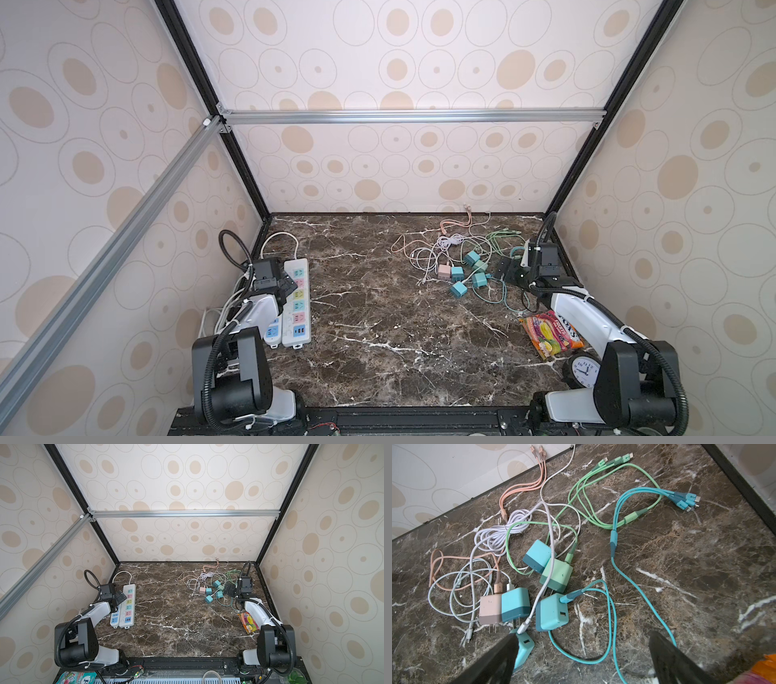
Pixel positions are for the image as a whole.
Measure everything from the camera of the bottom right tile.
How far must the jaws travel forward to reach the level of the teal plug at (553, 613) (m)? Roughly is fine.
0.08 m
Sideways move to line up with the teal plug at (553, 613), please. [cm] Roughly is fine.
4 cm left
